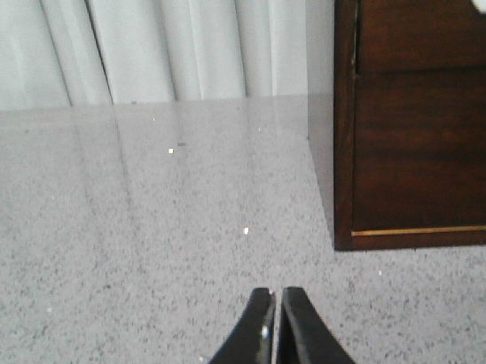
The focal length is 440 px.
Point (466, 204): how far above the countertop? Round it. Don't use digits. three centimetres
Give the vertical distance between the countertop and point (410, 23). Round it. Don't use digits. fifteen centimetres
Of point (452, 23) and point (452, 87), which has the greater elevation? point (452, 23)
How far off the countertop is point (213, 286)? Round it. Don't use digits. zero centimetres
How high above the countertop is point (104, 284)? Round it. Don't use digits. zero centimetres
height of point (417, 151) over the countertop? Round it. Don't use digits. seven centimetres
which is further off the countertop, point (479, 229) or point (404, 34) point (404, 34)
